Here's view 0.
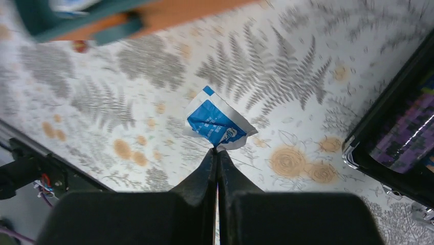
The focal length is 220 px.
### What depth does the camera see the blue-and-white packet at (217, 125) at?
Approx. 13.8 centimeters.

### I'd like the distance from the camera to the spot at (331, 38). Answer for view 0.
Approx. 21.9 centimeters.

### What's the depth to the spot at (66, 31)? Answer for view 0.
Approx. 18.0 centimeters.

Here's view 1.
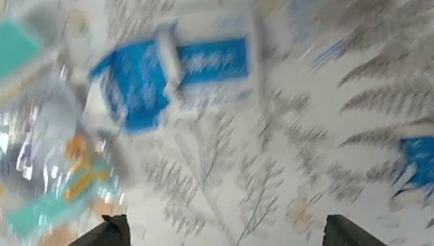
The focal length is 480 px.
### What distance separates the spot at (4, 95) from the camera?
Approx. 22.8 centimeters.

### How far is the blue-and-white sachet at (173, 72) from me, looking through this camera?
Approx. 22.2 centimeters.

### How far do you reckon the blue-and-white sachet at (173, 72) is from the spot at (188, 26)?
Approx. 2.2 centimeters.

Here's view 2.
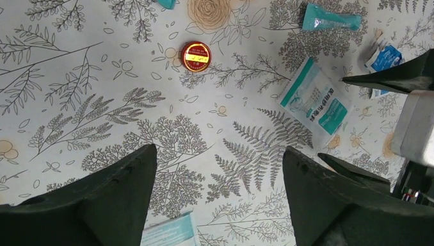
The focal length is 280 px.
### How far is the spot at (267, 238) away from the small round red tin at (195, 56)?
Approx. 23.9 centimeters.

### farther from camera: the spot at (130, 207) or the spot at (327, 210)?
The spot at (130, 207).

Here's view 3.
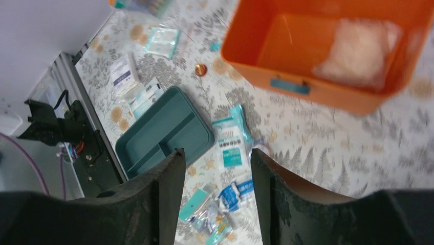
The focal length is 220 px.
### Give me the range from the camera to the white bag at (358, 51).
Approx. 31.5 centimeters.

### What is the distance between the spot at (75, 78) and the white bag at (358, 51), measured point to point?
Approx. 72.2 centimeters.

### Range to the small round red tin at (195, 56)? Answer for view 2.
Approx. 23.1 centimeters.

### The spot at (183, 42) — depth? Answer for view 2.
Approx. 23.1 centimeters.

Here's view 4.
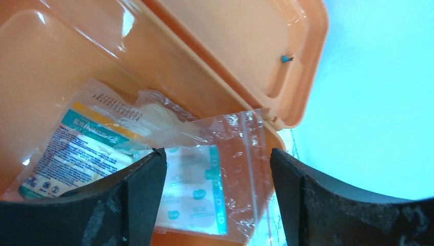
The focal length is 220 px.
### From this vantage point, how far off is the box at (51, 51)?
Approx. 18.4 centimeters.

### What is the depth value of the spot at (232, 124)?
Approx. 14.5 centimeters.

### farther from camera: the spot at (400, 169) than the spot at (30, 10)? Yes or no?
Yes.

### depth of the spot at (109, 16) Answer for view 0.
Approx. 15.8 centimeters.

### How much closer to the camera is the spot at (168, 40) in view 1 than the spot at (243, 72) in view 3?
10.0 centimeters.

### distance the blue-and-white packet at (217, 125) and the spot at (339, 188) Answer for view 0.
Approx. 20.9 centimeters.

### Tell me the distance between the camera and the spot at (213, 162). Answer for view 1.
Approx. 24.4 centimeters.

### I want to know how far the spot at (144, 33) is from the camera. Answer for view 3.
Approx. 56.1 centimeters.

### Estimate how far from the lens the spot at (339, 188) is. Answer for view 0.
Approx. 26.6 centimeters.

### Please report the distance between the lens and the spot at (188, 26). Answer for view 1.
Approx. 22.4 centimeters.

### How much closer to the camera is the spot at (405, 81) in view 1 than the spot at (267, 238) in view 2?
10.8 centimeters.

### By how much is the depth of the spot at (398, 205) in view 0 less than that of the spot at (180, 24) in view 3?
26.7 centimeters.

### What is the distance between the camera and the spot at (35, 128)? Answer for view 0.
Approx. 50.2 centimeters.

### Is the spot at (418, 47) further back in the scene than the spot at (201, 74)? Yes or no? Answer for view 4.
Yes.

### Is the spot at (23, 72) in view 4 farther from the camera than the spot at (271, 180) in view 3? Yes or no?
Yes.

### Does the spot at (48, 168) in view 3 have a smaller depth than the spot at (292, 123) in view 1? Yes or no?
No.

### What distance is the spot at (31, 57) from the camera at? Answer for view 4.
Approx. 17.7 centimeters.

